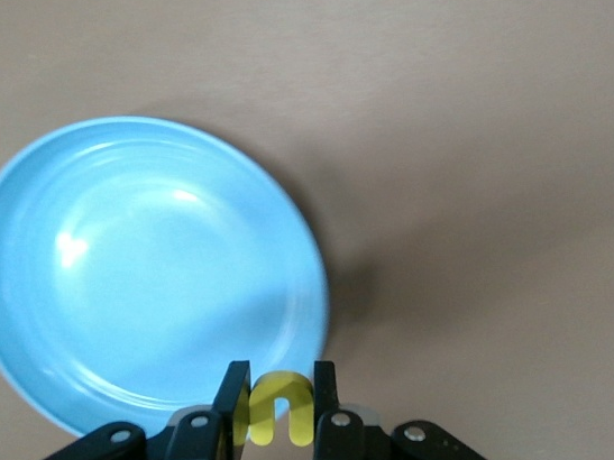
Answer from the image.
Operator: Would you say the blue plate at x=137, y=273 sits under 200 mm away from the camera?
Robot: nope
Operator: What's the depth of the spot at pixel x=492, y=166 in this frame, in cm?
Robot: 22.7 cm
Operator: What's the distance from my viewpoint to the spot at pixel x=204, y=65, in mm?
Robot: 225 mm
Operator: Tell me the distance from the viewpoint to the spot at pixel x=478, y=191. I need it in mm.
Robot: 231 mm
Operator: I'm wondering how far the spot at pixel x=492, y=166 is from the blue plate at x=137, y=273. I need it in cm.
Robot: 20.4 cm
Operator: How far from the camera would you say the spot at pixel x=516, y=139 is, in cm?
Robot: 22.3 cm
